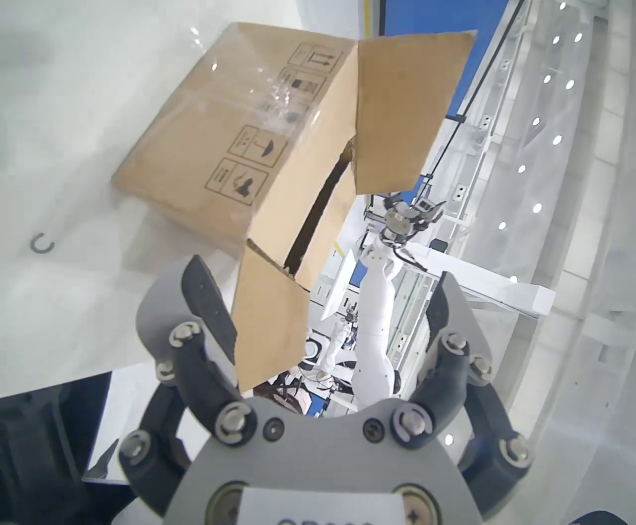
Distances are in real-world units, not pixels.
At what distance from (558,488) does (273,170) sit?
6191 millimetres

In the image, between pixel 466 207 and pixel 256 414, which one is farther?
pixel 466 207

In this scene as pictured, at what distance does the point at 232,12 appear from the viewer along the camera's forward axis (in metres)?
0.259

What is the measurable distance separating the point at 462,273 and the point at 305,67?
17.505 ft

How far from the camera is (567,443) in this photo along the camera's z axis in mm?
3403

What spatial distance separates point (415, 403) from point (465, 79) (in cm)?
316.8

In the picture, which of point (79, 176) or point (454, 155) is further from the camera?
point (454, 155)

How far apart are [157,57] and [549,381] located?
6125 millimetres

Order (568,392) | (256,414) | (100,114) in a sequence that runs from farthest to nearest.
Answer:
1. (568,392)
2. (100,114)
3. (256,414)

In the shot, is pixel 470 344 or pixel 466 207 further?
pixel 466 207

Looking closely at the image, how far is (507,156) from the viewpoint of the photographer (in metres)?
5.120

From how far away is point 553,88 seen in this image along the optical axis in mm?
4389

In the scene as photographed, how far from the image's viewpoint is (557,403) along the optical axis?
3.780 metres

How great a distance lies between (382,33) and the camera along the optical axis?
2.116 meters

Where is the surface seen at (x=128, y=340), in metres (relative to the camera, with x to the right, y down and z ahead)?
(-0.270, 0.108, 0.315)

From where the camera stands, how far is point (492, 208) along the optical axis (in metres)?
5.264

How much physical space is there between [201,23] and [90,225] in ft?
0.791

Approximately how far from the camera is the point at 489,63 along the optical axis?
2021 millimetres

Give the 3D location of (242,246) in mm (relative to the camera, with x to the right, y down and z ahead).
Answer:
(-65, -13, 188)

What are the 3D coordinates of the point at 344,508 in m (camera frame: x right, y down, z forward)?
(0.004, 0.049, 0.044)

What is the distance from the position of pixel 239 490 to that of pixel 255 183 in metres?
0.193

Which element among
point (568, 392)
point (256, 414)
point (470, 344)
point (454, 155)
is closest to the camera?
point (256, 414)

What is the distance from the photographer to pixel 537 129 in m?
4.721
